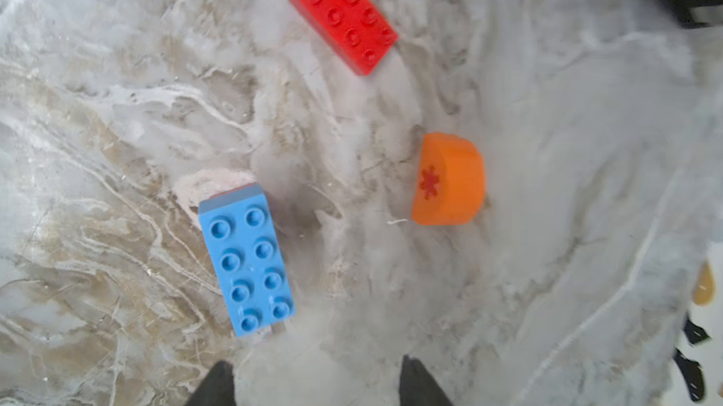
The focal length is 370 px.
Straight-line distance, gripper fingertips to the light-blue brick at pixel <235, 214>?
9.2 cm
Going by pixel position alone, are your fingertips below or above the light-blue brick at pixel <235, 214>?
below
